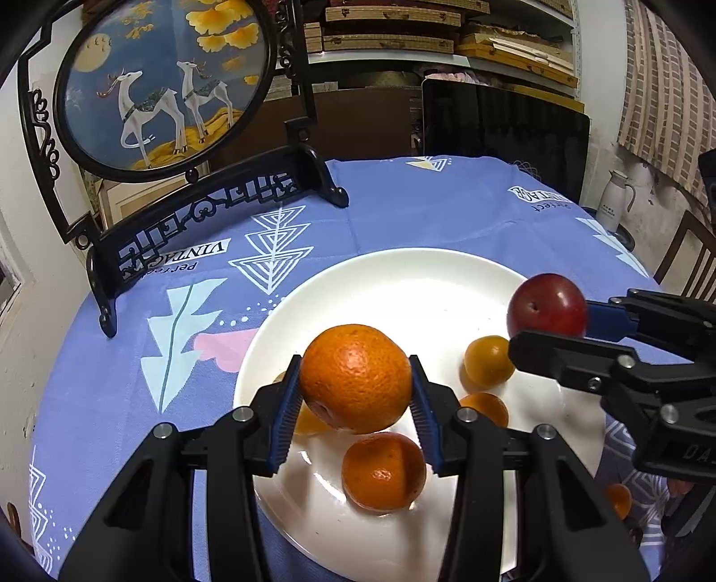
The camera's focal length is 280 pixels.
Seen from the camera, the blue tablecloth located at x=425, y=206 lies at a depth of 0.379 metres.
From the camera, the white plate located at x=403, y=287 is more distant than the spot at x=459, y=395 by 0.068 metres.
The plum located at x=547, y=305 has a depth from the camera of 0.089 metres.
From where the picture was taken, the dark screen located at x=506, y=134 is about 0.896 metres away.
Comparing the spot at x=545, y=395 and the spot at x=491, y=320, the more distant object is the spot at x=491, y=320.
